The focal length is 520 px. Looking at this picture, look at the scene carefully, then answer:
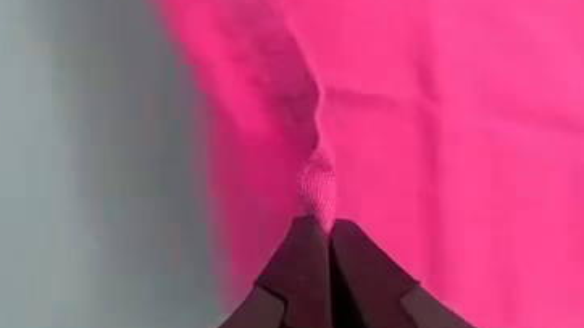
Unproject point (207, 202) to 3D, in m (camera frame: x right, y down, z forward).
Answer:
(-0.036, 0.017, 0.222)

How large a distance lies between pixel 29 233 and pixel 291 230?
13.5cm

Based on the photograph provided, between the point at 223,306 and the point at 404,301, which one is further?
the point at 223,306

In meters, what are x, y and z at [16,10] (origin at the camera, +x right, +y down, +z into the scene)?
(-0.111, -0.062, 0.203)

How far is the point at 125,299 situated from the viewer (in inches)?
7.81

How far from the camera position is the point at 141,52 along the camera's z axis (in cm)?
22.3

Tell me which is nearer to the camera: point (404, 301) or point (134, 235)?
point (404, 301)

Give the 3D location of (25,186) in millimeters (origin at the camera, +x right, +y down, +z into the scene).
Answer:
(-101, 9, 191)

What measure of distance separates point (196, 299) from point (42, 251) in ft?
0.204

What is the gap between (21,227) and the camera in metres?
0.188

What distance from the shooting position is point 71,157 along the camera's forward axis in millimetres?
201

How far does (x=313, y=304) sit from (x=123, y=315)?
14.9cm

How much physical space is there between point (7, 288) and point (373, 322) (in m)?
0.164

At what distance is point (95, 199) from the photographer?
20.2 cm

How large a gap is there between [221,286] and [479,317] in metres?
0.117

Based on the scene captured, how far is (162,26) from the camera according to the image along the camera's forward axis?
0.755ft

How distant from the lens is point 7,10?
201mm

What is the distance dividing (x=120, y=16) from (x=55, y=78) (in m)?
0.040

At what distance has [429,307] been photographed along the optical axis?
0.069 metres

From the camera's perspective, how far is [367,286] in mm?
74
